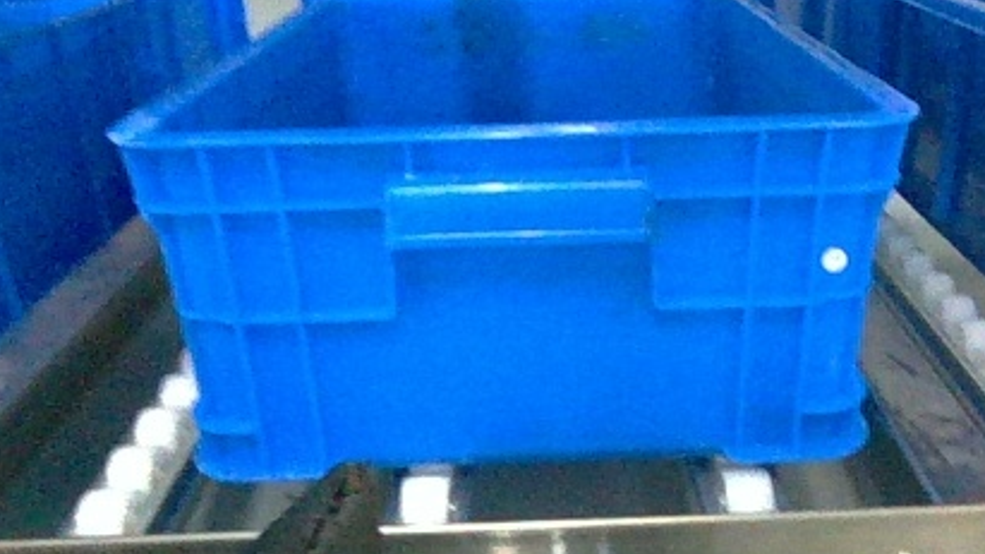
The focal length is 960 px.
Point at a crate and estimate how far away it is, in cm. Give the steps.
Pixel: (492, 219)
Edges: (160, 239), (879, 213)
Apparent span = √((879 − 160)² + (239 − 213)²) = 719 px
True span ≈ 29.0 cm
Depth = focal length × true span / apparent span = 960 × 29.0 / 719 = 38.7 cm
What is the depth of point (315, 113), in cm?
66.6
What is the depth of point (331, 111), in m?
0.716
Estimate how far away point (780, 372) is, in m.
0.422
